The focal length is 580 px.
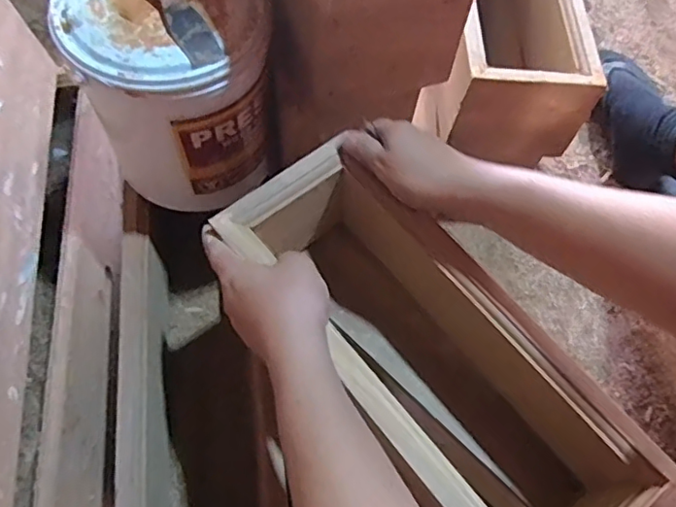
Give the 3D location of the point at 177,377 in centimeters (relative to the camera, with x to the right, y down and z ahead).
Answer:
(-18.8, 14.7, 69.7)

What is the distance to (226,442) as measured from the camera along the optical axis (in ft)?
2.275

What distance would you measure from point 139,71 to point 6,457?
0.351 metres

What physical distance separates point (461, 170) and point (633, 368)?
0.445m

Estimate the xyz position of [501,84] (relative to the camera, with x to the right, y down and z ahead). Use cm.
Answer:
(17.2, -17.7, 59.0)

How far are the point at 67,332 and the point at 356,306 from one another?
0.291 metres

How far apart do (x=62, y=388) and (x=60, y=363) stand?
0.081 feet

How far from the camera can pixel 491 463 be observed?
0.519 metres

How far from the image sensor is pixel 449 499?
395 mm

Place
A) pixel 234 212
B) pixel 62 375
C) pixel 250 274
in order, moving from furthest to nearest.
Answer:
pixel 62 375 > pixel 234 212 > pixel 250 274

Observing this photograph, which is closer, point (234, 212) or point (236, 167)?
point (234, 212)

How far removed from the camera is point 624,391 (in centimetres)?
69.8

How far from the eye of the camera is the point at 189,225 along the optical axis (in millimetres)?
740

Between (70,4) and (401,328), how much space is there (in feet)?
1.363

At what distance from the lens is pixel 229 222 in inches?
19.25

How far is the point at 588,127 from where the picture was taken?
87.4 centimetres

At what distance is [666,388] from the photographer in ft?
2.286

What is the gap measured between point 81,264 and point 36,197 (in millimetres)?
84

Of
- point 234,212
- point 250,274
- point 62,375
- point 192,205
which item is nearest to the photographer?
point 250,274

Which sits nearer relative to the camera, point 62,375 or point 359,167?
point 359,167

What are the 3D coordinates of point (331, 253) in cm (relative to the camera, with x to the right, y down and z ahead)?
(-0.5, 0.1, 61.0)

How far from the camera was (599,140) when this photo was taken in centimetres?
85.7

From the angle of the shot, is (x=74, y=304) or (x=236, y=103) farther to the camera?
(x=74, y=304)
